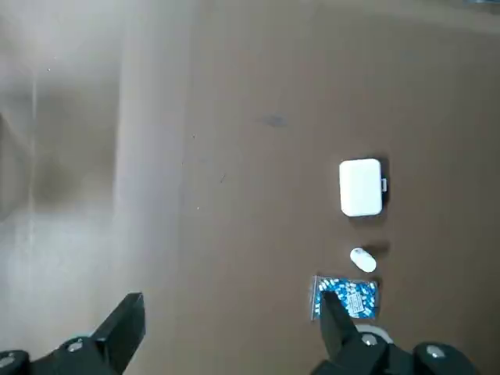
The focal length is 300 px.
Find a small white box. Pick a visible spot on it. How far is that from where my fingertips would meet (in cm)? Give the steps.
Where the fingertips would meet: at (234, 294), depth ≈ 15.6 cm
Small white box: at (362, 181), depth ≈ 57.2 cm
Ahead = object depth - fingertip depth = 57.2 - 15.6 = 41.6 cm
Right of the fingertips ≈ 21.9 cm
Down from the fingertips ≈ -6.8 cm
Straight-line distance = √(ahead² + right² + down²) = √(41.6² + 21.9² + (-6.8)²) = 47.5 cm
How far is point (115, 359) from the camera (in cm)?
11.1
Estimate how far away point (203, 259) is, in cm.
61.7
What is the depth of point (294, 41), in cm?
57.8
